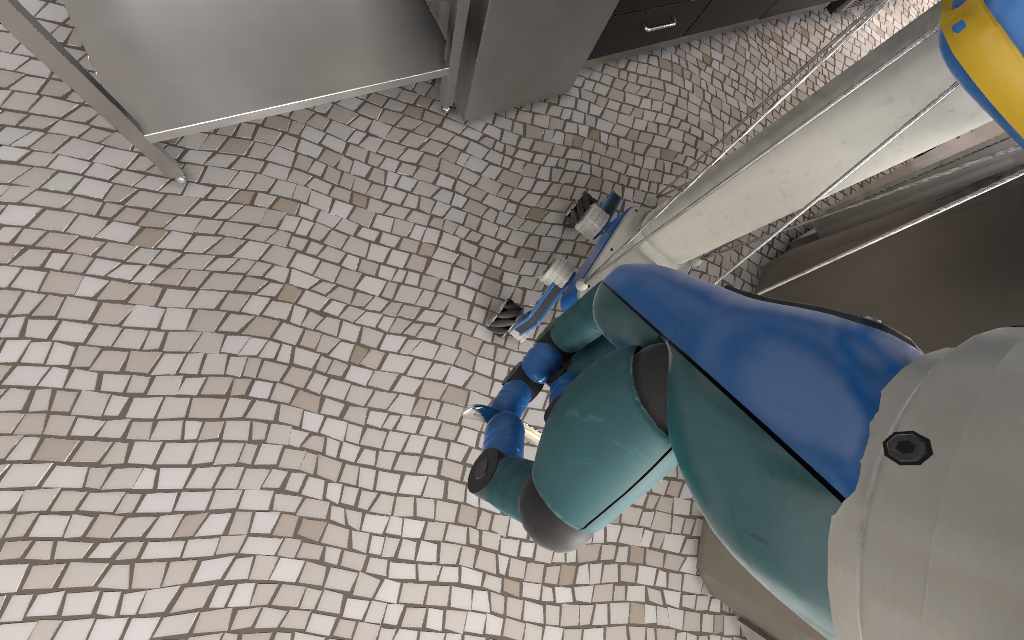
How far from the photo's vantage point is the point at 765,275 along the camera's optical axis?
5.118 feet

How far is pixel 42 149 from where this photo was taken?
985mm

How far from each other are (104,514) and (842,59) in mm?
3506

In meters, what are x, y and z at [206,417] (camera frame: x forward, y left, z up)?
(0.977, 0.793, -0.253)

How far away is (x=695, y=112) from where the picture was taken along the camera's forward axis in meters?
1.656

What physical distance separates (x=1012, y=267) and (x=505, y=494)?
1337mm

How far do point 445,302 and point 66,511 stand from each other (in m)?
1.015

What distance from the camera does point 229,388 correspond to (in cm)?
100.3

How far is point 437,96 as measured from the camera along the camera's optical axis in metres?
1.326

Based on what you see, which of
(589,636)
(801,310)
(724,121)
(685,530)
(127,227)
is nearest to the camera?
(801,310)

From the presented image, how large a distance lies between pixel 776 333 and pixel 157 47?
141.6 cm

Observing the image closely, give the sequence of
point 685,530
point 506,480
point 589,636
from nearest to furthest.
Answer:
point 506,480 → point 589,636 → point 685,530

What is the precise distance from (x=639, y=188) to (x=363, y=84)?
1033 millimetres

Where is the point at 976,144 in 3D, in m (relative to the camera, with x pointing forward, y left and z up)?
(1.107, -1.367, 0.516)

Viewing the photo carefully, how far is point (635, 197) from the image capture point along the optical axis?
148.2cm

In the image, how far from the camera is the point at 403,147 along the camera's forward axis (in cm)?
125.7

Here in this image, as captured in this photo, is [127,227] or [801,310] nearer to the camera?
[801,310]

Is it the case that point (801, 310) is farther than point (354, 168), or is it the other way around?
point (354, 168)

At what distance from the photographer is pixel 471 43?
3.522ft

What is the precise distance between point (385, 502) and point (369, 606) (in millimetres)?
257

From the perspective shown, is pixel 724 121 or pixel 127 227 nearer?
pixel 127 227

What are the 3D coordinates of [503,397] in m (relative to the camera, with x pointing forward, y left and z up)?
(0.158, 0.004, -0.032)

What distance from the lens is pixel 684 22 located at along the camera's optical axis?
1.433 metres
